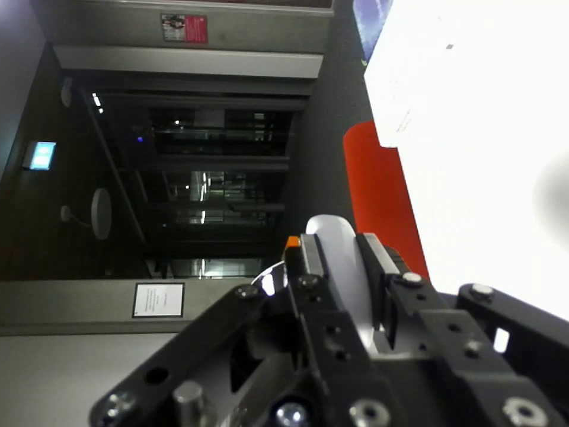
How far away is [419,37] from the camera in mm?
612

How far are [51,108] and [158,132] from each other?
1628 millimetres

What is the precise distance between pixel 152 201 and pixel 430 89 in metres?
5.850

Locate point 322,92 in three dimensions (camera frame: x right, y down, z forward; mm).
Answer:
(368, -1195, 4047)

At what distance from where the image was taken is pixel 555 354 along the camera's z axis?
10.4 cm

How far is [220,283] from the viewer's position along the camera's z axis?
262.7 centimetres

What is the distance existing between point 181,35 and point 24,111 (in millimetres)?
1533

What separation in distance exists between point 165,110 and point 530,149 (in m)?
4.982

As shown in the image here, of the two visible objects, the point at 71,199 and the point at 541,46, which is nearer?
the point at 541,46

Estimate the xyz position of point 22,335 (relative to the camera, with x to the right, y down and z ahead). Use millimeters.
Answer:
(-1675, 784, 2505)

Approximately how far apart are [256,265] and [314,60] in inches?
135.55

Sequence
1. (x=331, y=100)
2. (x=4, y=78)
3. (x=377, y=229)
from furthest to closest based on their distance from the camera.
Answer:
(x=331, y=100)
(x=4, y=78)
(x=377, y=229)

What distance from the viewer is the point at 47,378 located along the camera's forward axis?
2.423 metres

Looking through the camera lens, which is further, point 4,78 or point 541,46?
point 4,78

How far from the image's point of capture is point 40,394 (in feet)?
7.797

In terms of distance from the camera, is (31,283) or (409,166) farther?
(31,283)

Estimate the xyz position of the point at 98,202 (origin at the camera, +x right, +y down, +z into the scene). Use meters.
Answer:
(-1.803, -0.106, 3.825)

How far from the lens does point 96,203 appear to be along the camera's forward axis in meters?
3.814

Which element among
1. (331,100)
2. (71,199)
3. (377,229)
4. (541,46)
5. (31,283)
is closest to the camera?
(541,46)

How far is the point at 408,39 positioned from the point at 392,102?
0.101 m

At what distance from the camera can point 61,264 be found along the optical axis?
3.856m

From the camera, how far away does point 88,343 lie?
8.361 feet

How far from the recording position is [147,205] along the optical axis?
6.009 metres
